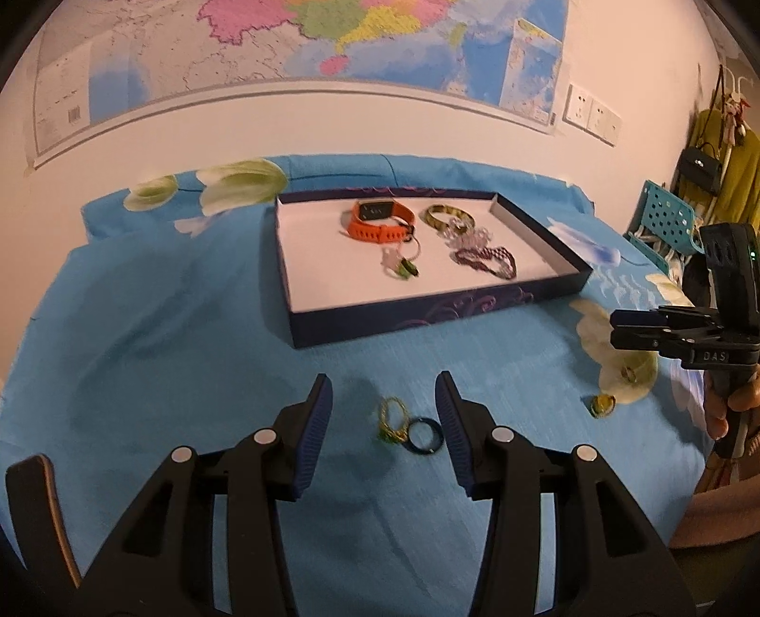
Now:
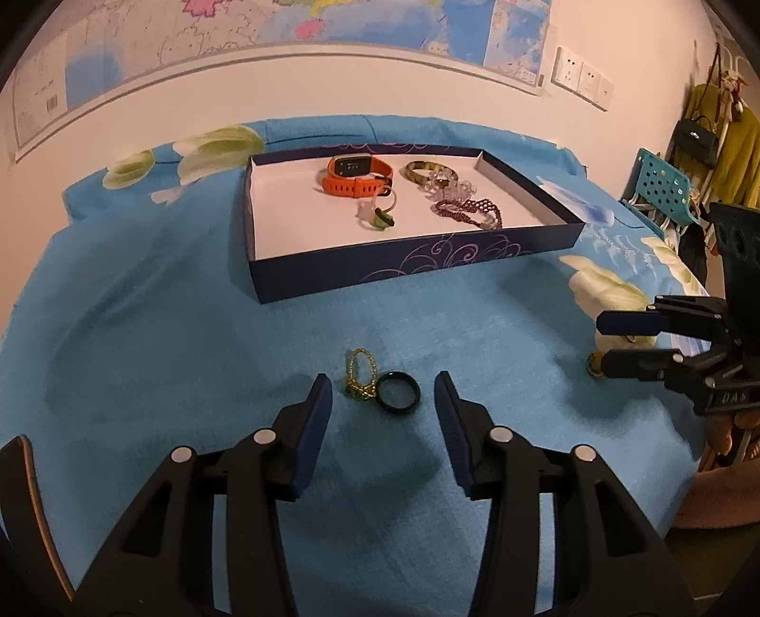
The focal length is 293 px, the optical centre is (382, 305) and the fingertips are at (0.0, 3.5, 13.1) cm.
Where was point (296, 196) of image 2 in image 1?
[323, 240]
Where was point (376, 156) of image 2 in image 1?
[398, 200]
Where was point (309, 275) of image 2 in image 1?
[342, 324]
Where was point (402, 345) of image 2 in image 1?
[428, 393]
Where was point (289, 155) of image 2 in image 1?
[314, 195]
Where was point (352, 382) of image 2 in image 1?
[385, 426]
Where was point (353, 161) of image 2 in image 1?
[377, 206]
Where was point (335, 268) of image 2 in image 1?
[365, 319]
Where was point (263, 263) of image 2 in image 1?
[302, 315]
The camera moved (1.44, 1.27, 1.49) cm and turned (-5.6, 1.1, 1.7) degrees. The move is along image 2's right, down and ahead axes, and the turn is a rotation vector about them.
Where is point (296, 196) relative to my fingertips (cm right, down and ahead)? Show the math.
In image 1: (323, 240)
Lens distortion: too large to triangulate
Depth ~ 24.7 cm
Right of the camera ~ -7.9 cm
Down from the camera ~ -10.0 cm
From the fingertips = (right, down, depth) - fingertips = (-7.9, -10.0, 24.7) - (0.0, 3.5, 13.1) = (-7.9, -13.5, 11.6) cm
If I closed now, would that point be between the fingertips? no
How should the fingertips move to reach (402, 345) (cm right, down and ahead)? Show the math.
In image 1: (428, 393)
Lens distortion: too large to triangulate
Depth ~ 15.4 cm
Right of the camera = (x - centre x) * depth / focal length = (402 - 382) * 15.4 / 293 = 1.1 cm
Down from the camera = (y - centre y) * depth / focal length = (345 - 305) * 15.4 / 293 = 2.1 cm
From the fingertips = (right, down, depth) - fingertips = (1.1, 2.1, 15.4) - (0.0, 3.5, 13.1) = (1.1, -1.4, 2.3) cm
If I closed now, would that point be between the fingertips? no
